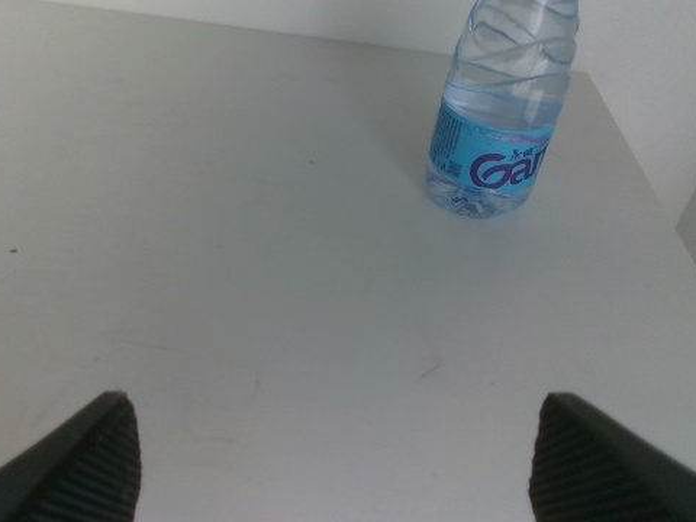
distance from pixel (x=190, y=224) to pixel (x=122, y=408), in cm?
26.7 cm
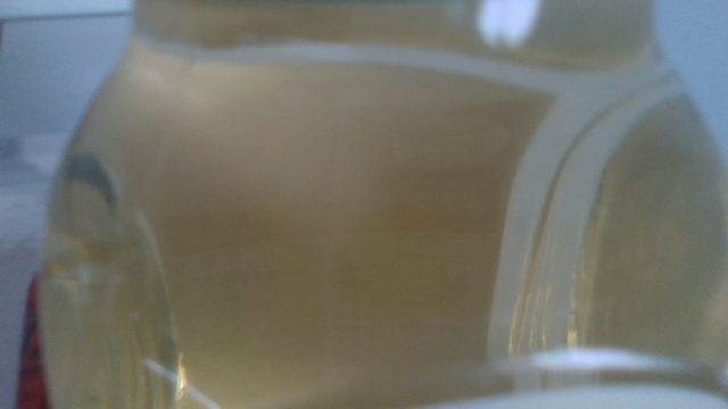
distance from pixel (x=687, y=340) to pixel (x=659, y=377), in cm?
2.3 cm
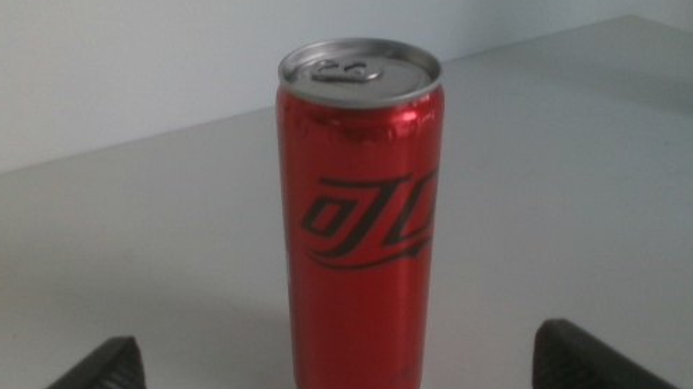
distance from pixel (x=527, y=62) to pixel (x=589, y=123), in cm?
14.0 cm
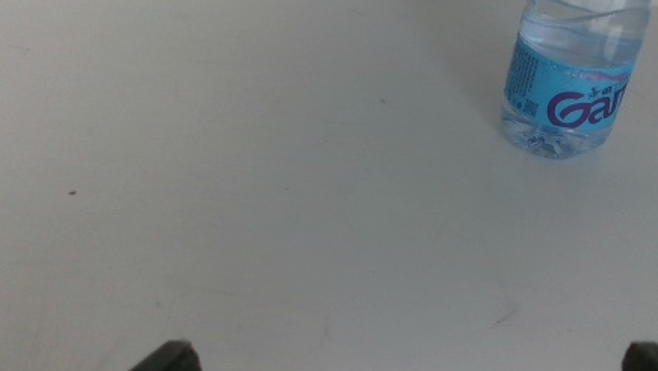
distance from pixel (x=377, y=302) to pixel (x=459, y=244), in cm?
5.9 cm
